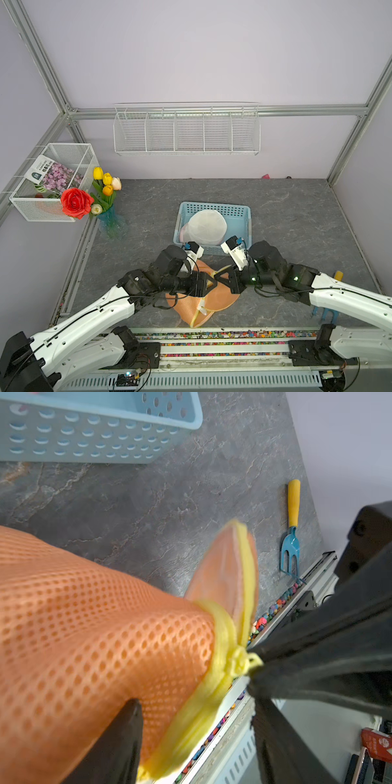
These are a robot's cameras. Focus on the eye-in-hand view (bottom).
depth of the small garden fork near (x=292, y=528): 0.464 m
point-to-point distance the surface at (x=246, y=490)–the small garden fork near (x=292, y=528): 0.141 m
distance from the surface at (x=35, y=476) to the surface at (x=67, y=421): 0.070 m
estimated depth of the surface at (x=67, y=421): 0.149 m
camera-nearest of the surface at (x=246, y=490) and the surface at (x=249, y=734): the surface at (x=249, y=734)
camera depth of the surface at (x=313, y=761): 0.063 m
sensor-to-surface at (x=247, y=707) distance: 0.343 m
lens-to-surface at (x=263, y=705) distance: 0.088 m
